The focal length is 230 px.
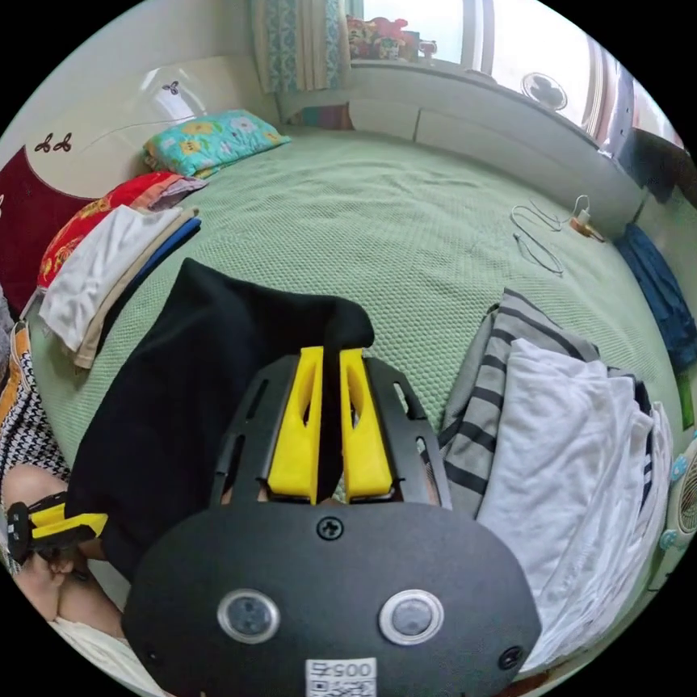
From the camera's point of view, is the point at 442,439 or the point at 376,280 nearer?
the point at 442,439

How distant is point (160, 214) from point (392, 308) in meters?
0.439

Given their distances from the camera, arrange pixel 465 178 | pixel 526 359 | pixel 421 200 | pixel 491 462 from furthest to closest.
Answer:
pixel 465 178
pixel 421 200
pixel 526 359
pixel 491 462

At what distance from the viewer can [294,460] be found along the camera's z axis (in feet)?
0.211

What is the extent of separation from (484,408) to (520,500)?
7.7cm

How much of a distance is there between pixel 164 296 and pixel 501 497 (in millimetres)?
427

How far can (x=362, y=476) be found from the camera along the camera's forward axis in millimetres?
61

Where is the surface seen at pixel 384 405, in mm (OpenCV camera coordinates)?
(14, 21, 83)

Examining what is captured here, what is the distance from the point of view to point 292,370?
9.7 centimetres

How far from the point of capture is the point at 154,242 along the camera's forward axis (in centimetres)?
26.0

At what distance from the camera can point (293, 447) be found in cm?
6.8

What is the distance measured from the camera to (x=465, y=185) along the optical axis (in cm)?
53.1

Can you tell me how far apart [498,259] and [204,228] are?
52.9 centimetres

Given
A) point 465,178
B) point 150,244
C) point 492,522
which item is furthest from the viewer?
point 465,178

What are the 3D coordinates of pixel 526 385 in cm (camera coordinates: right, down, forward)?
(14.3, 2.8, 14.8)

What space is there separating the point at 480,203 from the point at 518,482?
63.0cm

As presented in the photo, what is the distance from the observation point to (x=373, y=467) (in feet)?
0.211

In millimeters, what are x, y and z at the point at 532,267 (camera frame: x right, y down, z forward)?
(329, -146, 312)

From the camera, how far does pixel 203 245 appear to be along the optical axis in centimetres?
30.8

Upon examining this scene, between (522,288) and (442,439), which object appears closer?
(442,439)

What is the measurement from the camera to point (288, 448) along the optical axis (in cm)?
6.8

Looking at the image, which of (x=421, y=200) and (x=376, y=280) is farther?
(x=421, y=200)
